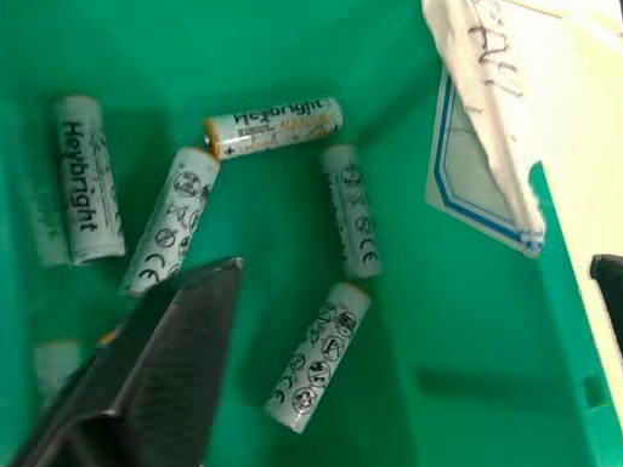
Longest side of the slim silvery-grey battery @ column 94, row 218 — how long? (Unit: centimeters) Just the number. 5.4
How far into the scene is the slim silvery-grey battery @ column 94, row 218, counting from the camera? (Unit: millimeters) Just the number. 153
